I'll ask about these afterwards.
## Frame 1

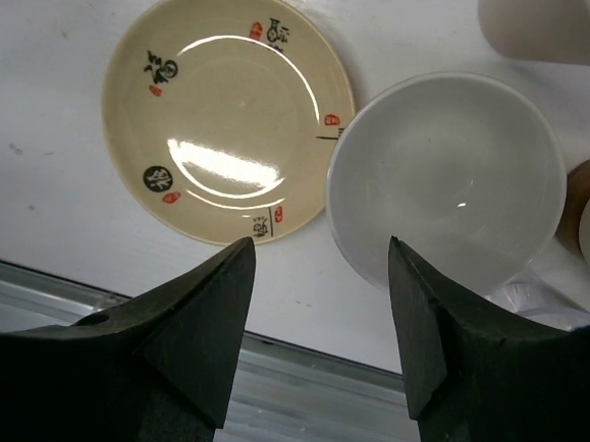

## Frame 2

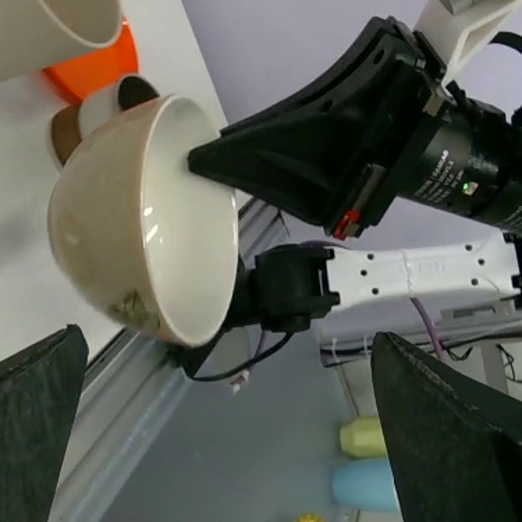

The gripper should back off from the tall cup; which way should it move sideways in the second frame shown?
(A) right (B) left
A

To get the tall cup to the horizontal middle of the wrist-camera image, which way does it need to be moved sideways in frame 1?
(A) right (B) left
B

